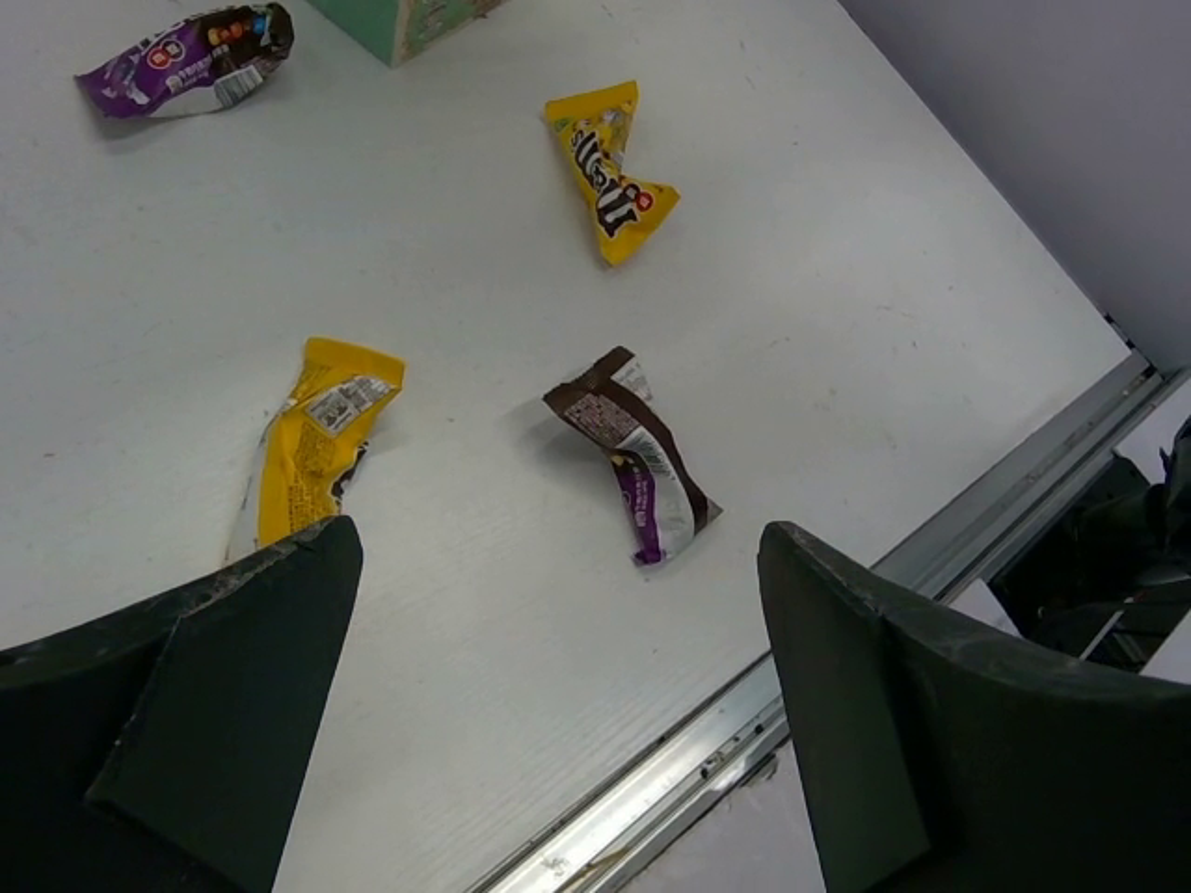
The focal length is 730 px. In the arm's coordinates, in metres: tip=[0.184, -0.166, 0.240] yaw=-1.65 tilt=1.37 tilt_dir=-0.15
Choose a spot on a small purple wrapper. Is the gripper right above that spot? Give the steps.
Small purple wrapper: at (205, 64)
Spot straight below the gripper: (405, 695)
Offset right in the picture ≈ -0.155 m
Offset up in the picture ≈ 0.328 m
Picture right, in the arm's axes = (cos(yaw), sin(yaw)) = (cos(-1.65), sin(-1.65)) = (-0.079, -0.997)
Picture up, in the arm's axes = (-sin(yaw), cos(yaw)) = (0.997, -0.079)
Move = offset right × picture right + offset up × picture up = -0.155 × (-0.079, -0.997) + 0.328 × (0.997, -0.079) = (0.339, 0.129) m
New position = tip + move = (0.184, -0.166) + (0.339, 0.129) = (0.523, -0.037) m
Distance to move = √(0.339² + 0.129²) = 0.363 m
Lined up (within 0.02 m)? 0.363 ≥ 0.02, so no
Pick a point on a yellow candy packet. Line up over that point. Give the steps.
Yellow candy packet: at (588, 121)
Spot straight below the gripper: (405, 695)
Offset right in the picture ≈ 0.074 m
Offset up in the picture ≈ 0.369 m
Picture right, in the arm's axes = (cos(yaw), sin(yaw)) = (cos(-1.65), sin(-1.65)) = (-0.079, -0.997)
Picture up, in the arm's axes = (-sin(yaw), cos(yaw)) = (0.997, -0.079)
Move = offset right × picture right + offset up × picture up = 0.074 × (-0.079, -0.997) + 0.369 × (0.997, -0.079) = (0.362, -0.103) m
New position = tip + move = (0.184, -0.166) + (0.362, -0.103) = (0.546, -0.269) m
Distance to move = √(0.362² + (-0.103)²) = 0.376 m
Lined up before the move (within 0.02 m)? 0.376 ≥ 0.02, so no
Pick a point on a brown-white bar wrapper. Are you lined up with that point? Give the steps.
Brown-white bar wrapper: at (602, 404)
Spot straight below the gripper: (405, 695)
Offset right in the picture ≈ 0.081 m
Offset up in the picture ≈ 0.147 m
Picture right, in the arm's axes = (cos(yaw), sin(yaw)) = (cos(-1.65), sin(-1.65)) = (-0.079, -0.997)
Picture up, in the arm's axes = (-sin(yaw), cos(yaw)) = (0.997, -0.079)
Move = offset right × picture right + offset up × picture up = 0.081 × (-0.079, -0.997) + 0.147 × (0.997, -0.079) = (0.140, -0.092) m
New position = tip + move = (0.184, -0.166) + (0.140, -0.092) = (0.324, -0.258) m
Distance to move = √(0.140² + (-0.092)²) = 0.168 m
Lined up (within 0.02 m)? 0.168 ≥ 0.02, so no
